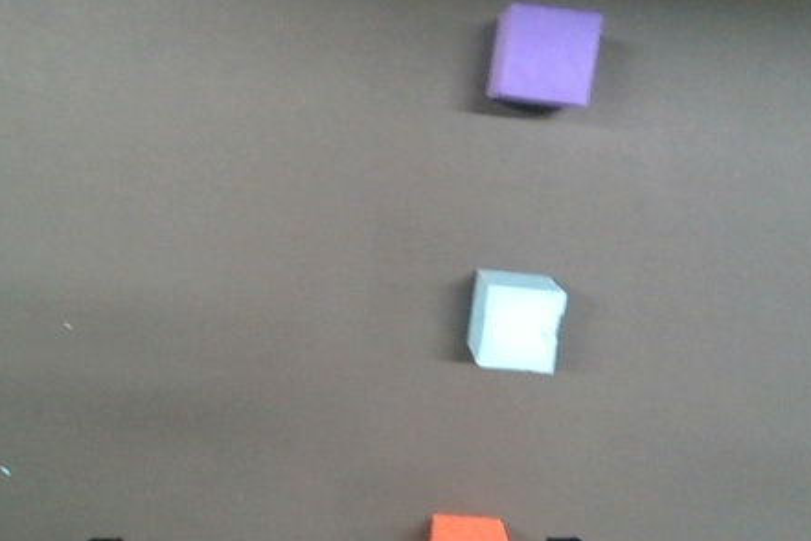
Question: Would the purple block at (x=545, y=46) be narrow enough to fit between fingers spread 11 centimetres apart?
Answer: yes

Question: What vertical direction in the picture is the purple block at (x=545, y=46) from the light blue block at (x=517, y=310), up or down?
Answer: up

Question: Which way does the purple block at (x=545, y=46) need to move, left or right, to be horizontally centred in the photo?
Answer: left

